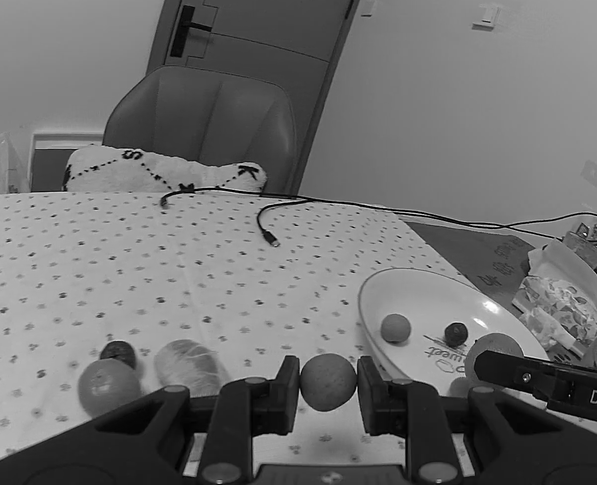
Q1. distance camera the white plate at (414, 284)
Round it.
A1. 37 cm.

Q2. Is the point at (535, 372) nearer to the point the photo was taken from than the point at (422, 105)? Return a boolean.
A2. True

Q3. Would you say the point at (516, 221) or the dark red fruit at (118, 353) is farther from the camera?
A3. The point at (516, 221).

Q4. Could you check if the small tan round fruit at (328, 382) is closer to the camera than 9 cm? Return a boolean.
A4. False

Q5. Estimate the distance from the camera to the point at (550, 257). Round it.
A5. 42 cm.

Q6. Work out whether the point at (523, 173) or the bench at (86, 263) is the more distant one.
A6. The point at (523, 173).

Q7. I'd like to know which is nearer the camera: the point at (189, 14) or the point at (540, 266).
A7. The point at (540, 266).

